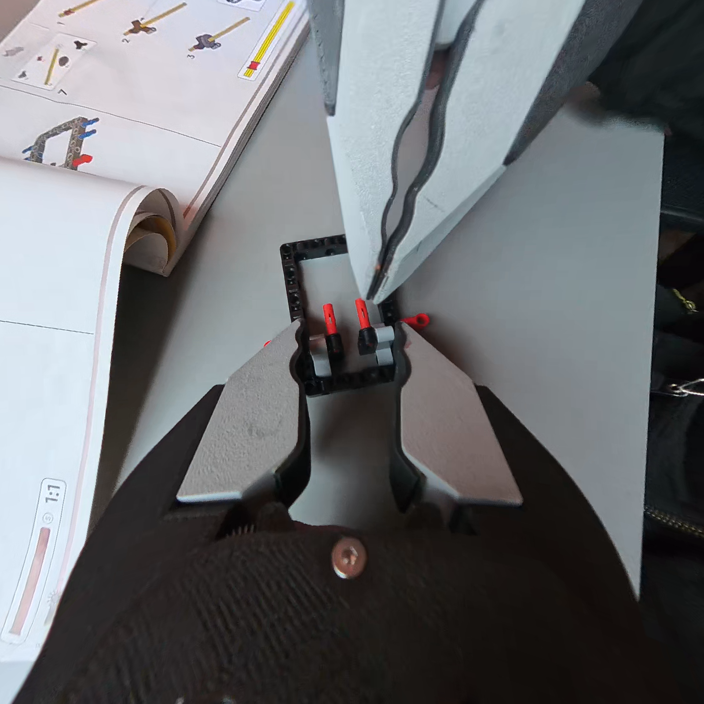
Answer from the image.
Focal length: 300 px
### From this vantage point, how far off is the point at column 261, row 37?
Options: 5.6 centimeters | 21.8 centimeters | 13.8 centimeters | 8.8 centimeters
21.8 centimeters

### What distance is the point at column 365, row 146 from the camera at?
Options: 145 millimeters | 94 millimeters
94 millimeters

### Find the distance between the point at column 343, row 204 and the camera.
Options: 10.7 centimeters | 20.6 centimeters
10.7 centimeters

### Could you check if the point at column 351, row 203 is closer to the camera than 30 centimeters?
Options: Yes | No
Yes

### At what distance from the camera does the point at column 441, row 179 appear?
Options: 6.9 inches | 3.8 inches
3.8 inches

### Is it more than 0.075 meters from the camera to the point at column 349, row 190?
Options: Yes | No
Yes

